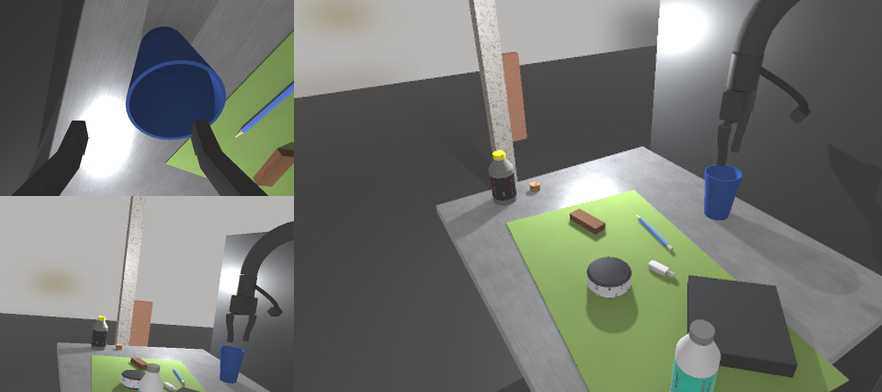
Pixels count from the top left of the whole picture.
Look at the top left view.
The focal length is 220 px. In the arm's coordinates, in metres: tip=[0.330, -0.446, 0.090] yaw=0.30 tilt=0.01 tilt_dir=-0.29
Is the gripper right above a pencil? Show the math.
Pencil: at (279, 98)
Where the gripper would land: (138, 68)
Error right in the image ≈ 0.201 m
Error up in the image ≈ -0.065 m
Image right, in the arm's axes = (cos(yaw), sin(yaw)) = (cos(0.30), sin(0.30)) = (0.955, 0.296)
Image up, in the arm's axes = (-sin(yaw), cos(yaw)) = (-0.296, 0.955)
Move = error right × image right + error up × image up = 0.201 × (0.955, 0.296) + (-0.065) × (-0.296, 0.955) = (0.211, -0.003) m
New position = tip + move = (0.330, -0.446) + (0.211, -0.003) = (0.541, -0.449) m
Distance to move = √(0.211² + (-0.003)²) = 0.211 m
Lined up (within 0.02 m)? 0.211 ≥ 0.02, so no
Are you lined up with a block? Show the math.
Block: at (275, 166)
Where the gripper would land: (138, 68)
Error right in the image ≈ 0.246 m
Error up in the image ≈ -0.211 m
Image right, in the arm's axes = (cos(yaw), sin(yaw)) = (cos(0.30), sin(0.30)) = (0.955, 0.296)
Image up, in the arm's axes = (-sin(yaw), cos(yaw)) = (-0.296, 0.955)
Move = error right × image right + error up × image up = 0.246 × (0.955, 0.296) + (-0.211) × (-0.296, 0.955) = (0.297, -0.129) m
New position = tip + move = (0.330, -0.446) + (0.297, -0.129) = (0.627, -0.575) m
Distance to move = √(0.297² + (-0.129)²) = 0.324 m
Lined up (within 0.02 m)? 0.324 ≥ 0.02, so no
